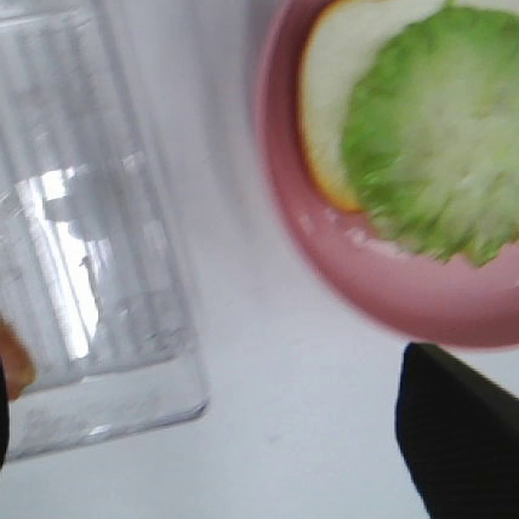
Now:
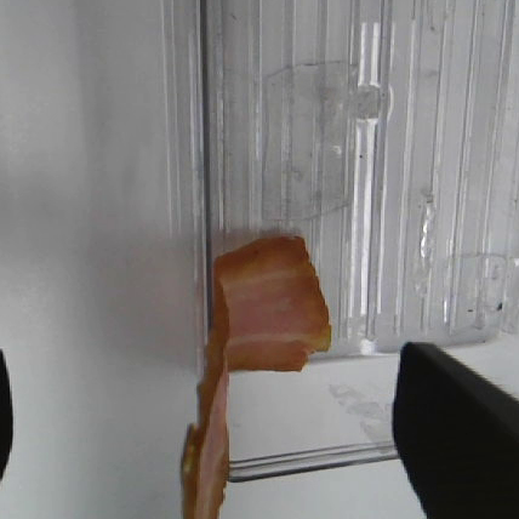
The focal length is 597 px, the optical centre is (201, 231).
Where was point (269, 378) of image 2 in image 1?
out of view
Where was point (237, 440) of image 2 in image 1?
out of view
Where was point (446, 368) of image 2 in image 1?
on the gripper
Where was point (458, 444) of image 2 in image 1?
on the gripper
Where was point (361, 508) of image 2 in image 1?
[107, 501]
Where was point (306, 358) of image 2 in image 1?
[17, 394]
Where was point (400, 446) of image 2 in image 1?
on the gripper
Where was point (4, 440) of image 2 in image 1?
on the gripper
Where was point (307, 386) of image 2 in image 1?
[31, 414]
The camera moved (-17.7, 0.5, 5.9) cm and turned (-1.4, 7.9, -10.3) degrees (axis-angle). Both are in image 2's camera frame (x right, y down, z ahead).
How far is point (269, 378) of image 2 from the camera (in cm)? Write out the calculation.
Match in image 1: out of view, so can't triangulate
Depth ≈ 22.1 cm
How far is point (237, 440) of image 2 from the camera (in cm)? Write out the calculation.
Match in image 1: out of view, so can't triangulate
Depth ≈ 22.4 cm
